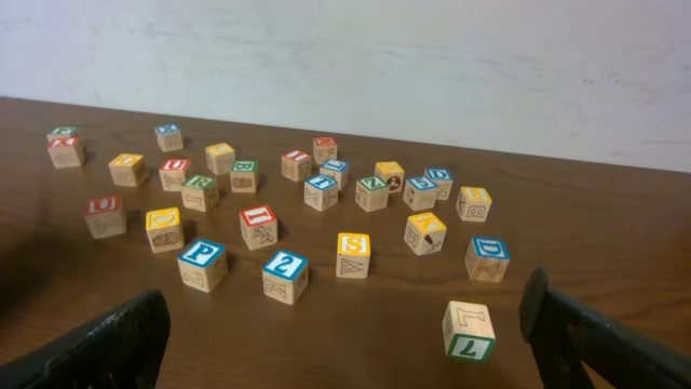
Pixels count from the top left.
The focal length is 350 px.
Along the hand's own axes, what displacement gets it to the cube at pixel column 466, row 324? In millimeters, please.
right: 92 / down: 125 / forward: 124

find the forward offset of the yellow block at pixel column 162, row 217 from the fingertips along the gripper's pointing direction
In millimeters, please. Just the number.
226

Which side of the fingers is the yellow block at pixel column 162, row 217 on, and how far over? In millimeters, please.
left: 177

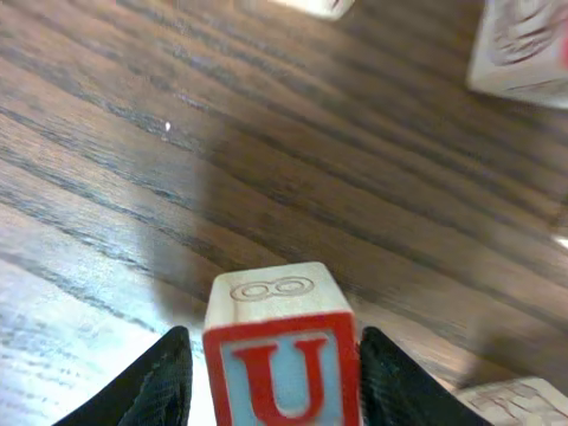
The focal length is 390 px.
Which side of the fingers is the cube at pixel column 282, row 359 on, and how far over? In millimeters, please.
right: 3

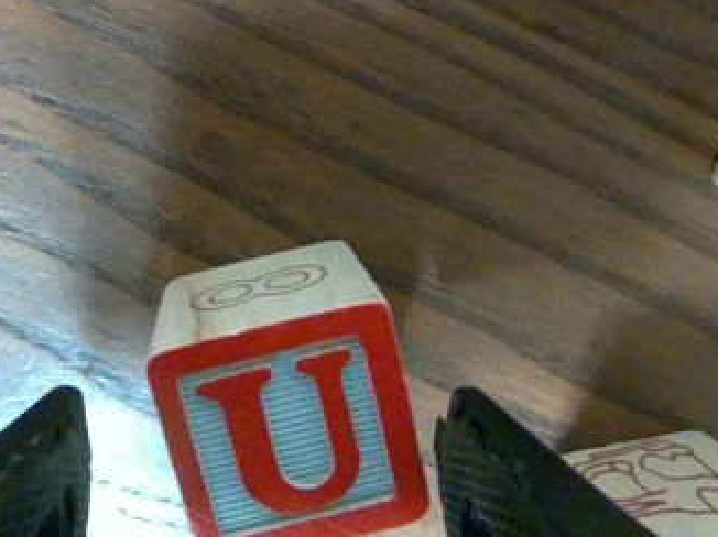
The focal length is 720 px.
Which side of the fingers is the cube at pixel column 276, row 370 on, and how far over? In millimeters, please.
right: 3

